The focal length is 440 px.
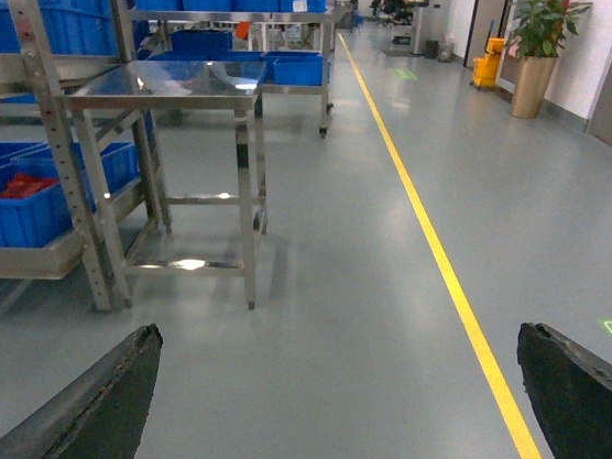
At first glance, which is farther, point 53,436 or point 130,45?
point 130,45

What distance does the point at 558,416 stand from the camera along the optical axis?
87 mm

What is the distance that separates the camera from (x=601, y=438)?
77mm

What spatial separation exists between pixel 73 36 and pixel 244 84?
64.3cm

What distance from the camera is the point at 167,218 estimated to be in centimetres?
210.0

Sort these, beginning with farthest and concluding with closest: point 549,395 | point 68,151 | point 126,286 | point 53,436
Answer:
point 126,286 > point 68,151 > point 549,395 > point 53,436

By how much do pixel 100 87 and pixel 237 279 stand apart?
0.863 metres

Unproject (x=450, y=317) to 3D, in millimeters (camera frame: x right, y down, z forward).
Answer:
(533, 326, 1631)

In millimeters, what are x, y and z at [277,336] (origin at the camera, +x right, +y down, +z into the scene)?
(-97, 372, 1524)

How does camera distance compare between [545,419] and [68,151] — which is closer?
[545,419]

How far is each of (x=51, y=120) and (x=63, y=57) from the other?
259 mm

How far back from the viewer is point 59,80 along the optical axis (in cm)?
128.9

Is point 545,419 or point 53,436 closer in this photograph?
point 53,436

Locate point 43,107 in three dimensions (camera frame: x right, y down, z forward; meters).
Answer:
(-0.723, -0.337, 1.214)

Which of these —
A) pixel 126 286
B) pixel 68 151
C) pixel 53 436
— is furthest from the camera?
pixel 126 286

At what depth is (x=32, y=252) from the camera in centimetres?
130.6

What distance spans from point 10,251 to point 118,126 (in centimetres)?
52.3

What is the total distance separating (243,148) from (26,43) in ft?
2.006

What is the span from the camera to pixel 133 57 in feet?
5.961

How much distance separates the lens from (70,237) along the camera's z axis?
4.595 feet

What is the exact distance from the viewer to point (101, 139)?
1387 millimetres

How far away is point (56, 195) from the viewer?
55.62 inches

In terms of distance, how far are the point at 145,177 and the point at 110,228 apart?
55.5cm
